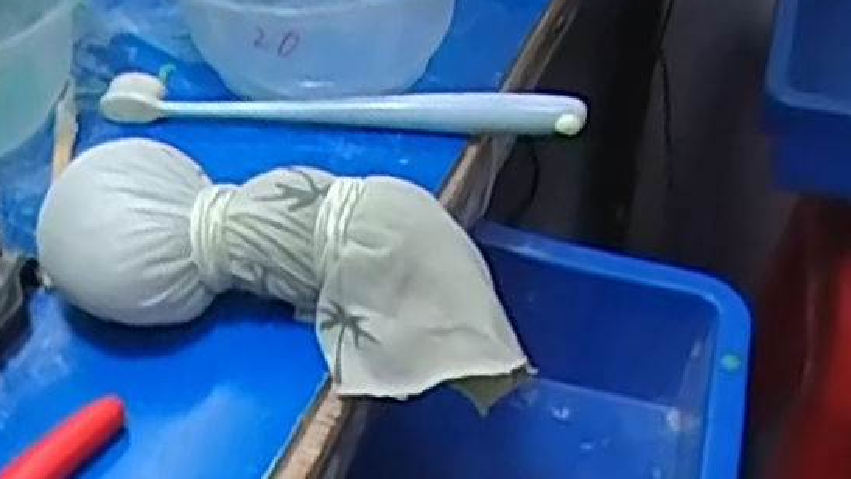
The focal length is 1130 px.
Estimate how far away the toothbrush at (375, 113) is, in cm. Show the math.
Opposite edges: (101, 96), (587, 113)
Actual size across the line of sight ≈ 18.8 cm
Size in pixels = √((587 − 101)² + (113 − 96)²) = 486 px
Depth = focal length × actual size ÷ size in pixels = 1130 × 18.8 ÷ 486 = 43.7 cm
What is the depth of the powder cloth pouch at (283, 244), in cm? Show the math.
Opposite edges: (36, 234), (504, 309)
Actual size across the line of sight ≈ 14.3 cm
Size in pixels = √((504 − 36)² + (309 − 234)²) = 474 px
Depth = focal length × actual size ÷ size in pixels = 1130 × 14.3 ÷ 474 = 34.1 cm
